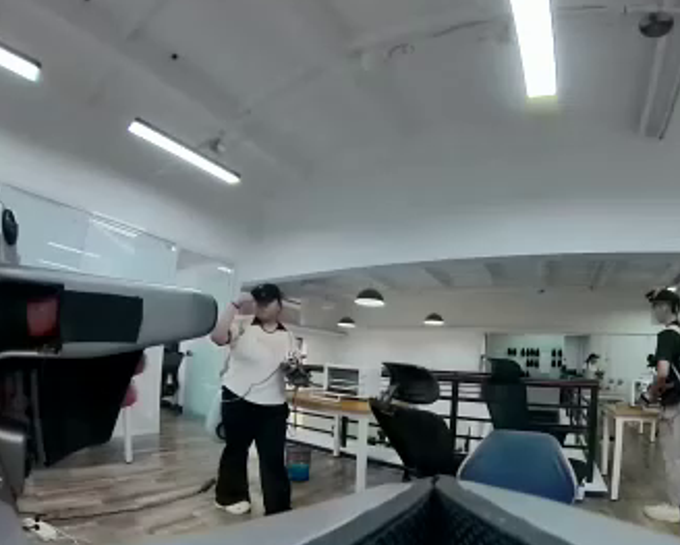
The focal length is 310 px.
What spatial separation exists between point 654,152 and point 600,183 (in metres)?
0.642

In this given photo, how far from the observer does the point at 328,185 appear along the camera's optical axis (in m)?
4.005

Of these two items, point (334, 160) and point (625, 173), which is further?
point (334, 160)

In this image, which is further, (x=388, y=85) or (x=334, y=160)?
(x=334, y=160)

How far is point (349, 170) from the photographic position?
12.651 feet

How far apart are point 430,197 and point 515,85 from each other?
4.353ft

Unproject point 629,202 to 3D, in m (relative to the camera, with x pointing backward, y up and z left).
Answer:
(-1.903, 0.715, -2.342)

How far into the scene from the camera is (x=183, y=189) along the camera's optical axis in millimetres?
4068

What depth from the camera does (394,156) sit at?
3.500 metres

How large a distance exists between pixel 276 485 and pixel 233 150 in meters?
3.646

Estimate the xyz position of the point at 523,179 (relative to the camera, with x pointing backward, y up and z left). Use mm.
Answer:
(-2541, 930, -1626)

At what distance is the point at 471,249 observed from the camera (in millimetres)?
2672

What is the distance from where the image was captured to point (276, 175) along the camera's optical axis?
4316 mm

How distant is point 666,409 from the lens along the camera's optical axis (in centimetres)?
113.9

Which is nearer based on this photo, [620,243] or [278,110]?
[620,243]

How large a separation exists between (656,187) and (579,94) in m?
1.074

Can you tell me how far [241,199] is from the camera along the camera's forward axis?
15.281ft

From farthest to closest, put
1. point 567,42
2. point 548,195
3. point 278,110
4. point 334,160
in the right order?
point 334,160, point 278,110, point 548,195, point 567,42

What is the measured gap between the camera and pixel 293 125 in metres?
3.517

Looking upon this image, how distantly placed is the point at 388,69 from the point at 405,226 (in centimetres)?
147.9

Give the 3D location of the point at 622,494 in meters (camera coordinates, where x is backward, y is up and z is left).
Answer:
(-1.362, -1.711, -2.077)

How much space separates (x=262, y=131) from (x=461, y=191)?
2.392 metres

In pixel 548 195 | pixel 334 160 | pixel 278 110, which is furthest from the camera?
pixel 334 160
